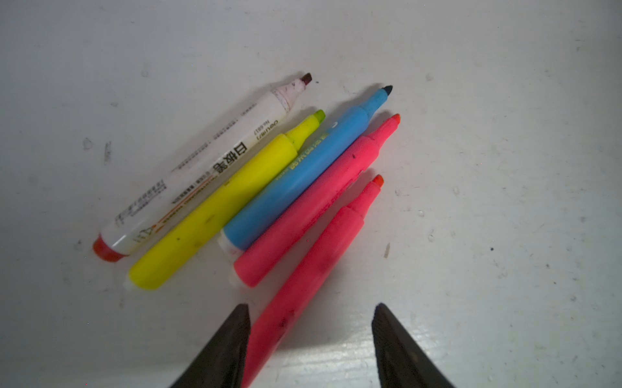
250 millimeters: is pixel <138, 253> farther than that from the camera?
No
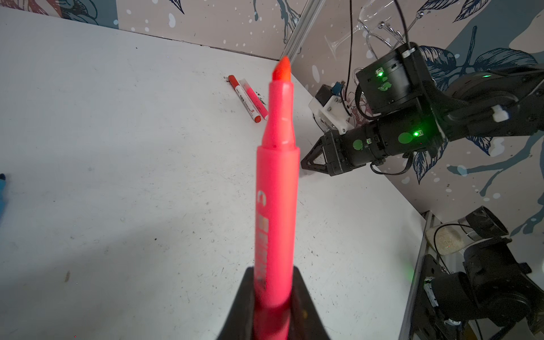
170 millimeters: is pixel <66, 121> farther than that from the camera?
Yes
